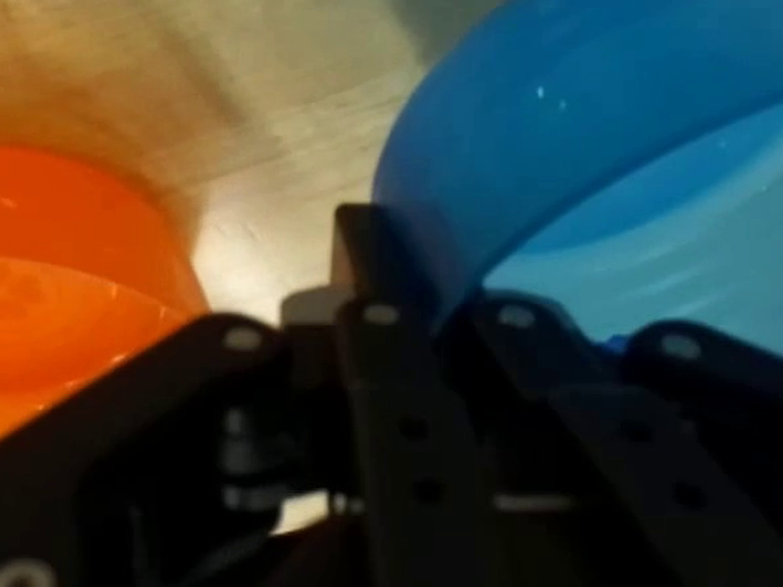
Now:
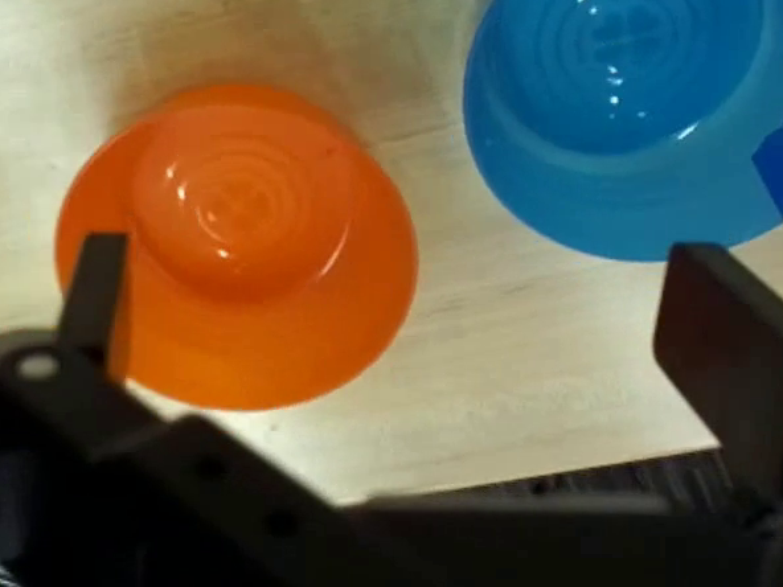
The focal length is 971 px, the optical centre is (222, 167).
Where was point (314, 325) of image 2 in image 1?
hidden
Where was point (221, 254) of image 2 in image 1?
out of view
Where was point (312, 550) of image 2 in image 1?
on the gripper
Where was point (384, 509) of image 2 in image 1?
on the gripper
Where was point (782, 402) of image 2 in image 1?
on the gripper
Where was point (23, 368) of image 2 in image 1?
on the gripper
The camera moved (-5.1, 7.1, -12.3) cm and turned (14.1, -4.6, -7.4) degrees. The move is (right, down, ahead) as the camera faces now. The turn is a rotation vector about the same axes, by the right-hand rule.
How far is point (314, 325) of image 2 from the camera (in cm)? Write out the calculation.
In image 1: hidden, so can't triangulate
Depth ≈ 35.7 cm
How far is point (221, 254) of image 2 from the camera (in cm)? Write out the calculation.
In image 1: out of view, so can't triangulate
Depth ≈ 37.0 cm
